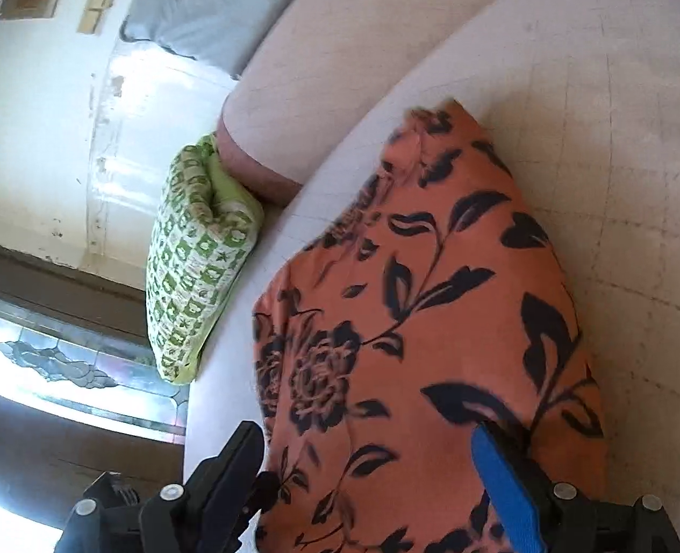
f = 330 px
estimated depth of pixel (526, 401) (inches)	3.6
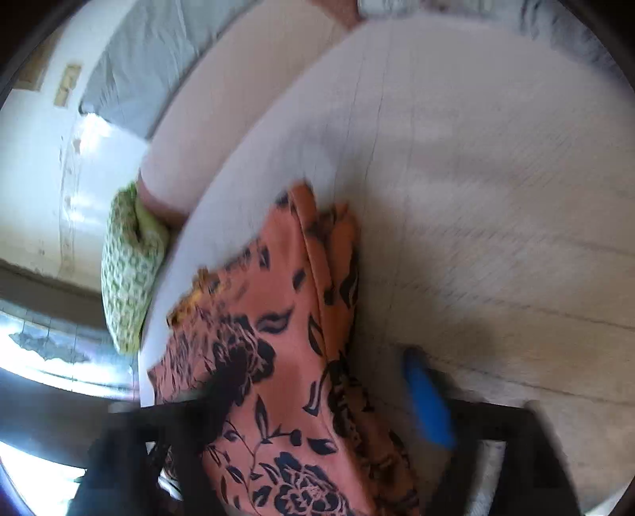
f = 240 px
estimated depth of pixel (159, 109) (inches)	17.0
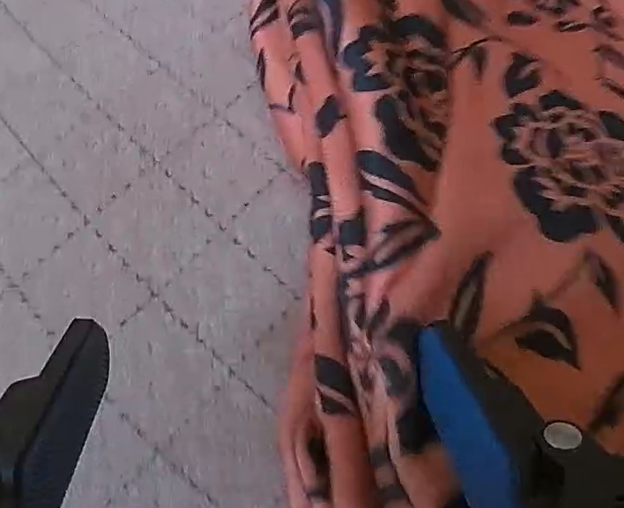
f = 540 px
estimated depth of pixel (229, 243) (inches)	8.7
